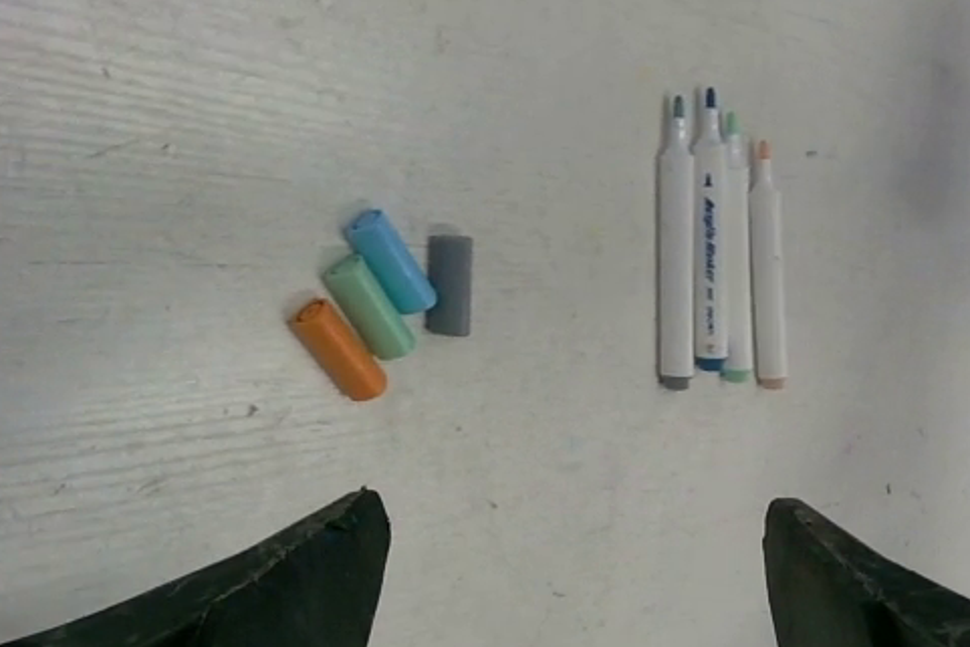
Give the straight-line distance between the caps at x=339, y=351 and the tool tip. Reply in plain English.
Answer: The Euclidean distance from the gripper fingertips to the caps at x=339, y=351 is 4.2in.
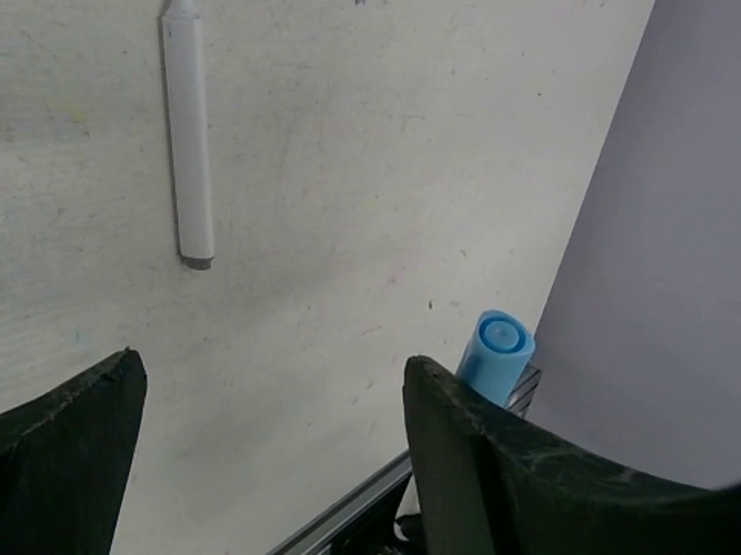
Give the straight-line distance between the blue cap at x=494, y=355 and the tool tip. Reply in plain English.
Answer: The Euclidean distance from the gripper fingertips to the blue cap at x=494, y=355 is 2.1in.
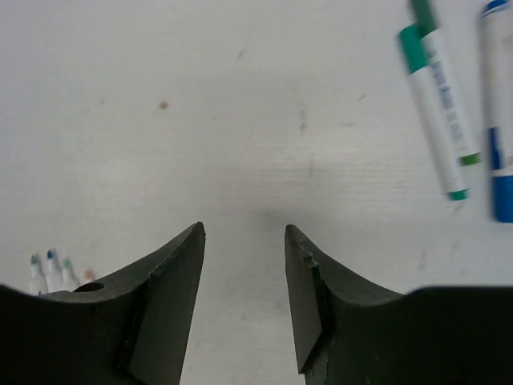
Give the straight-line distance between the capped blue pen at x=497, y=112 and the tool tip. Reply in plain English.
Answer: The Euclidean distance from the gripper fingertips to the capped blue pen at x=497, y=112 is 7.6in.
